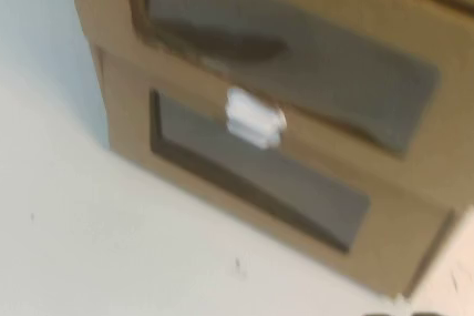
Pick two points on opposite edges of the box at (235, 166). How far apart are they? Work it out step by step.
True span: about 27.2 cm
Endpoints: (105, 105), (432, 259)
Apparent span = sqrt((432 - 105)^2 + (259 - 105)^2) = 361 px
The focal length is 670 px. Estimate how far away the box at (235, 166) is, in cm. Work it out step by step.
Depth = focal length * true span / apparent span = 670 * 27.2 / 361 = 50.5 cm
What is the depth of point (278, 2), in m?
0.343
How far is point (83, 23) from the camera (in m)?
0.451
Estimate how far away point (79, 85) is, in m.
0.661
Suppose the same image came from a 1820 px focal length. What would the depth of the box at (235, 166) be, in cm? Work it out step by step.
Depth = focal length * true span / apparent span = 1820 * 27.2 / 361 = 137.1 cm
